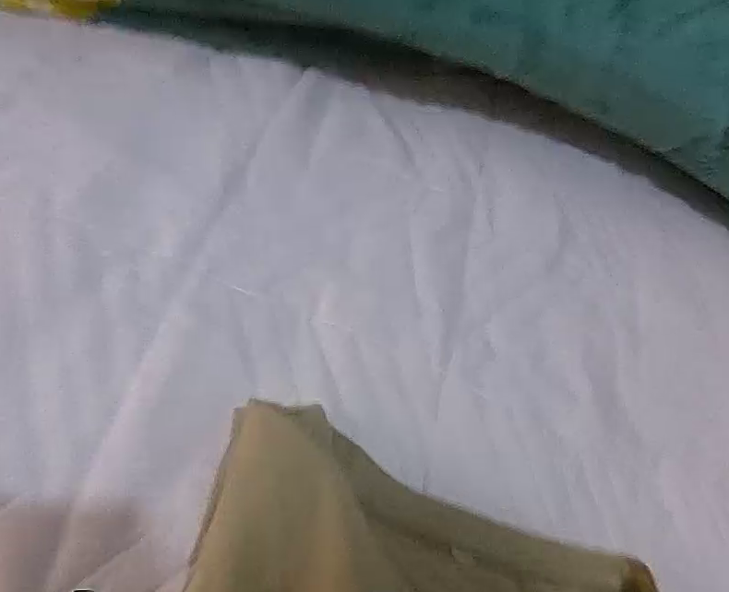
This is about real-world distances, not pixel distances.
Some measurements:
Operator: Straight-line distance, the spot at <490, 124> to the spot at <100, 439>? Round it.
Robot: 36 cm
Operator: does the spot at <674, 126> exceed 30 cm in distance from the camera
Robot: Yes
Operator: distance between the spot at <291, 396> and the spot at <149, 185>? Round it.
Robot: 14 cm
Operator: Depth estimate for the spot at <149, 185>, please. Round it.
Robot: 36 cm
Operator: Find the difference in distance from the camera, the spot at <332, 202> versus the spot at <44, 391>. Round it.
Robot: 13 cm
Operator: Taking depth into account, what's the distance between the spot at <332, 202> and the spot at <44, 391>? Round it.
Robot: 19 cm
